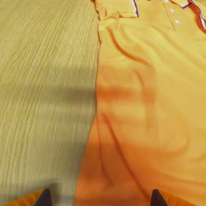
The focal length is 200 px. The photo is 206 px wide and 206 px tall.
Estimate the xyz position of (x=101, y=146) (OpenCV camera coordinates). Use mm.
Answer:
(-1, 50, 195)

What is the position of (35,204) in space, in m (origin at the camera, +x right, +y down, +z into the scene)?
(-0.046, 0.078, 0.113)

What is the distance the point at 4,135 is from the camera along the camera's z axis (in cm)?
19.1

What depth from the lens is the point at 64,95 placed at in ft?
0.741

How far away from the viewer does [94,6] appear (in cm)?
35.0

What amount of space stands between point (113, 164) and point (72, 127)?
6.1 centimetres

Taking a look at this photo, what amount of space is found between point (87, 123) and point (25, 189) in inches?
3.96

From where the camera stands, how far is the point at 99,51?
0.897 ft

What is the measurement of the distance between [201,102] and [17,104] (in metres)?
0.226

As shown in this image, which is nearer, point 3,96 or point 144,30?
point 3,96

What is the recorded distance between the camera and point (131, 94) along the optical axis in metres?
0.232

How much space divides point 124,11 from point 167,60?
0.149m

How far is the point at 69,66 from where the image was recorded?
25.2 centimetres

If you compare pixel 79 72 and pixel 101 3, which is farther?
pixel 101 3

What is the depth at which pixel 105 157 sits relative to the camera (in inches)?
7.41

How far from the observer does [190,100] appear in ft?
0.766

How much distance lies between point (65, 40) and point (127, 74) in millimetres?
114

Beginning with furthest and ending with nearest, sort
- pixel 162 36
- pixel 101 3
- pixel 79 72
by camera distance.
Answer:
pixel 101 3
pixel 162 36
pixel 79 72

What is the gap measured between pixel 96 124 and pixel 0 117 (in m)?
0.110

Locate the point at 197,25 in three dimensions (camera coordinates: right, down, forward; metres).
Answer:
(0.193, -0.185, 0.348)

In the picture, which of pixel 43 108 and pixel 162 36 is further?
pixel 162 36

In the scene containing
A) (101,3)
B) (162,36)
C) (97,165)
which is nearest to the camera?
(97,165)

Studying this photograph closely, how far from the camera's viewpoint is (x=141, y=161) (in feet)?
0.611
